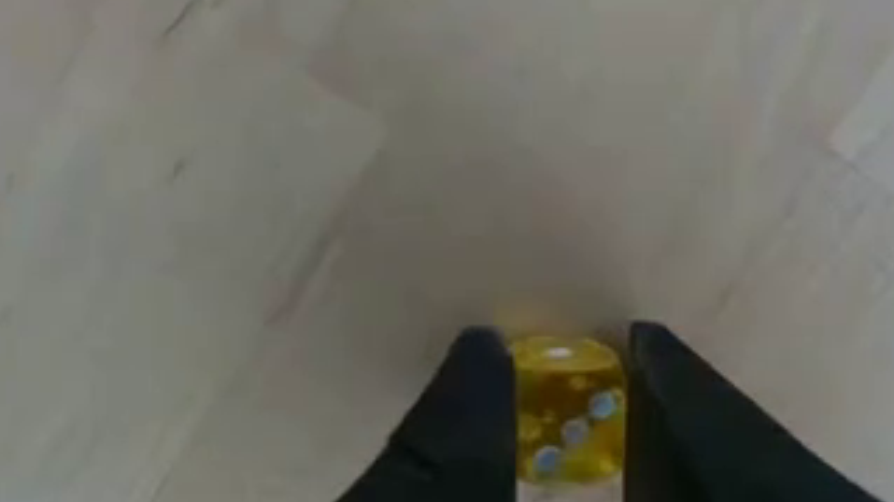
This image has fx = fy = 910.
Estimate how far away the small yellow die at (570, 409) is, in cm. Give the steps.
Physical size ≈ 1.5 cm
Edge pixels: (565, 335), (575, 480)
Apparent size = √((575 - 565)² + (480 - 335)²) = 145 px
Distance from the camera = focal length · physical size / apparent size = 910 · 1.5 / 145 = 9.4 cm
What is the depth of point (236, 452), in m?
0.088
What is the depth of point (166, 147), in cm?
8.0
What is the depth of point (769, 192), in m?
0.092
